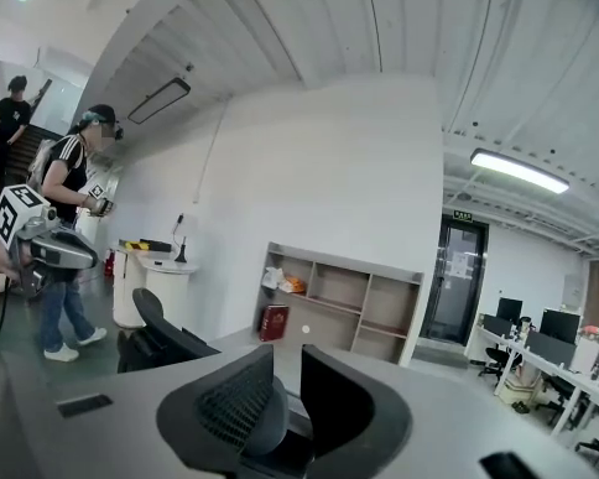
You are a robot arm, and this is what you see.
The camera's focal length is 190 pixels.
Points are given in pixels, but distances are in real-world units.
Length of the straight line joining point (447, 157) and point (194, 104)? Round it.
Roughly 11ft.
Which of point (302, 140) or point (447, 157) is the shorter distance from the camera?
Point (302, 140).
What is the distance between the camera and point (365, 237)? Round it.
Roughly 4ft.
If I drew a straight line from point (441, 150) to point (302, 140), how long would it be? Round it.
Roughly 3ft.
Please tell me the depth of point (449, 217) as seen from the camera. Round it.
Roughly 10ft.
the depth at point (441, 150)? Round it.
Roughly 3ft.
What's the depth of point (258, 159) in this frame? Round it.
Roughly 5ft.
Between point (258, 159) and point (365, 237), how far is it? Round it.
Roughly 3ft.
